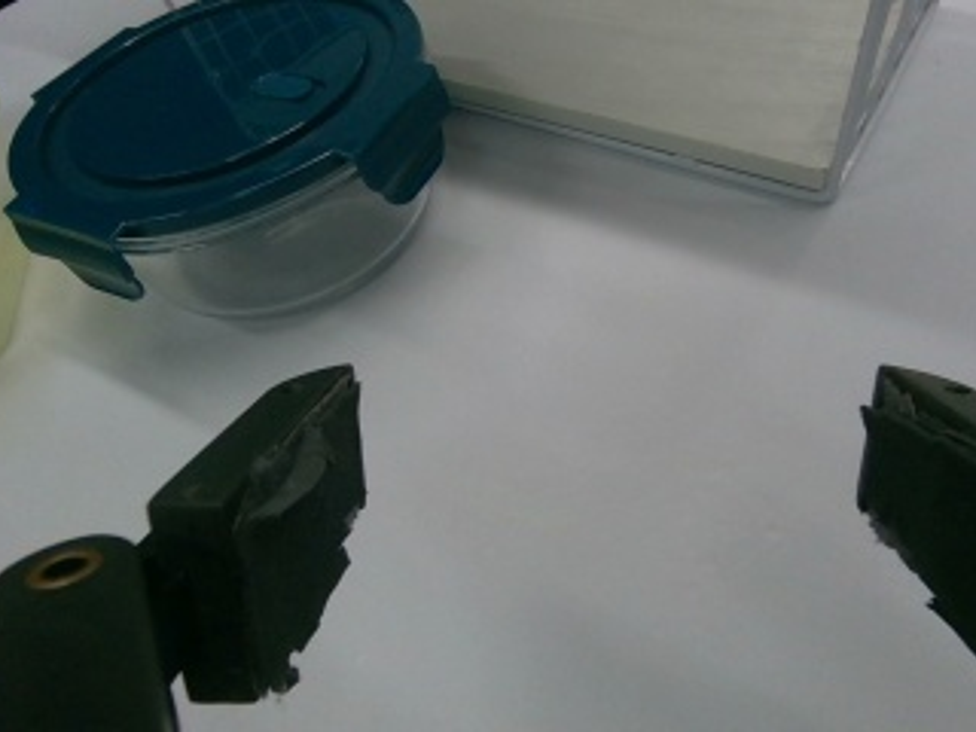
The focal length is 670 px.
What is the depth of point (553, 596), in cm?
18.1
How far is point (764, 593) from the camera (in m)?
0.175
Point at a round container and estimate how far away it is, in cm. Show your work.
Pixel: (230, 138)
Opposite edges: (10, 158), (440, 158)
Size in pixels = 440 - 10 = 430 px
Physical size ≈ 14.4 cm
Depth = focal length × physical size / size in pixels = 670 × 14.4 / 430 = 22.4 cm
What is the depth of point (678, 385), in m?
0.216
